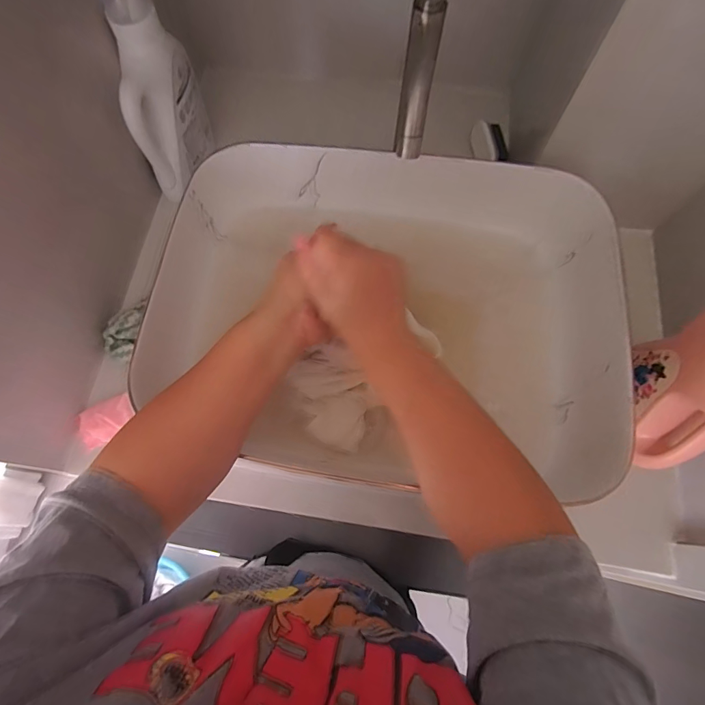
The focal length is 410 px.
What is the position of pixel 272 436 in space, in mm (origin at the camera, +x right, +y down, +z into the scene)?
(-93, 98, 452)

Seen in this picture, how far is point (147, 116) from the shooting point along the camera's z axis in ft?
1.724

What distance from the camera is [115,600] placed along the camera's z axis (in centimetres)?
24.9

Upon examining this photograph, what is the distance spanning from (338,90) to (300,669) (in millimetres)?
817

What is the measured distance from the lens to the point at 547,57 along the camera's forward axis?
0.639m

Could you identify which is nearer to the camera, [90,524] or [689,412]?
[90,524]

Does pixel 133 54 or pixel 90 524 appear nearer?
pixel 90 524

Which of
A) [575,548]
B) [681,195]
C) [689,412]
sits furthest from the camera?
[681,195]

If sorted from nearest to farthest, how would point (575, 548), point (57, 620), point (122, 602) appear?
point (57, 620) < point (122, 602) < point (575, 548)

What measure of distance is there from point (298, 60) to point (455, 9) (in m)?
0.250

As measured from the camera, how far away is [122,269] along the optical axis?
2.207ft

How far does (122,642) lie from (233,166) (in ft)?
1.679

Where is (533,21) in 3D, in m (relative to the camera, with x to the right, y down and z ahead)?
(0.249, -0.458, 0.626)

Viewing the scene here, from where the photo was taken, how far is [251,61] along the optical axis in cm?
70.6

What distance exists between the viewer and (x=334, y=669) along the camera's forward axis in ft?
0.820

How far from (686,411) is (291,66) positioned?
0.754m

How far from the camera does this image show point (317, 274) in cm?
33.2

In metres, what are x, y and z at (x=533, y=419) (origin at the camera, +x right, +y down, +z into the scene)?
(0.197, 0.077, 0.460)

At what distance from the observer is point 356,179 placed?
0.556m

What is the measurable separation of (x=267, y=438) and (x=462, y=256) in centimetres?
34.1

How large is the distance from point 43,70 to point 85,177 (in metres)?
0.132

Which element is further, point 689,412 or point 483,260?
point 483,260

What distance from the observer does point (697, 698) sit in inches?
39.42
